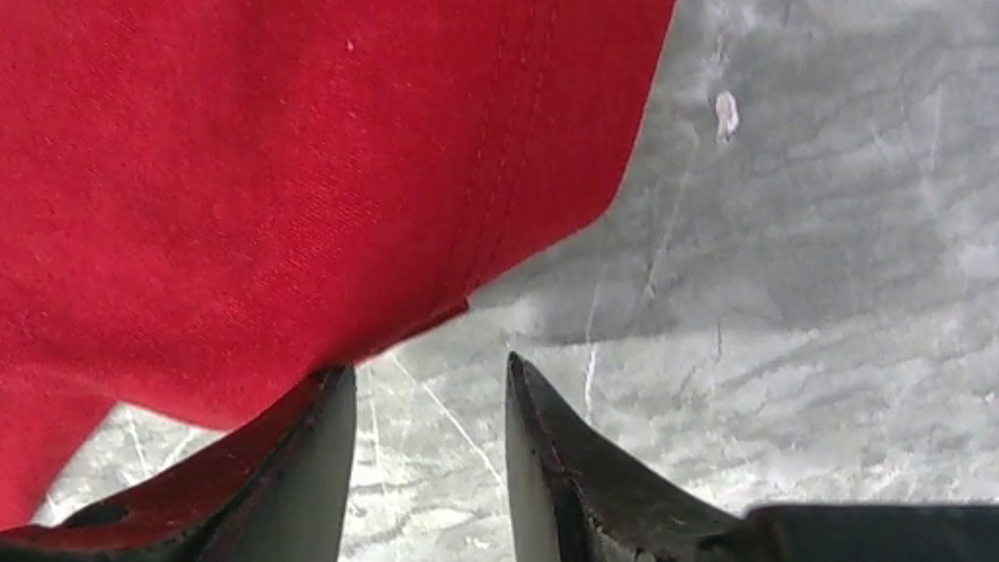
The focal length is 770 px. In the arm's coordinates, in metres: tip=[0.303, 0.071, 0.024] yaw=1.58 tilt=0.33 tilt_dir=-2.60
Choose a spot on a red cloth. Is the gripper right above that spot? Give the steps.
Red cloth: pixel (198, 100)
Where the gripper would land: (441, 332)
Offset right in the image ≈ -0.040 m
Offset up in the image ≈ 0.052 m
Image right, in the arm's axes = (cos(yaw), sin(yaw)) = (cos(1.58), sin(1.58)) = (-0.009, 1.000)
Image up, in the arm's axes = (-sin(yaw), cos(yaw)) = (-1.000, -0.009)
Move = offset right · image right + offset up · image up = -0.040 · (-0.009, 1.000) + 0.052 · (-1.000, -0.009) = (-0.052, -0.040) m
Target = tip + move = (0.303, 0.071) + (-0.052, -0.040) = (0.251, 0.031) m
Distance to move = √((-0.052)² + (-0.040)²) = 0.066 m
Lined up (within 0.02 m)? 0.066 ≥ 0.02, so no
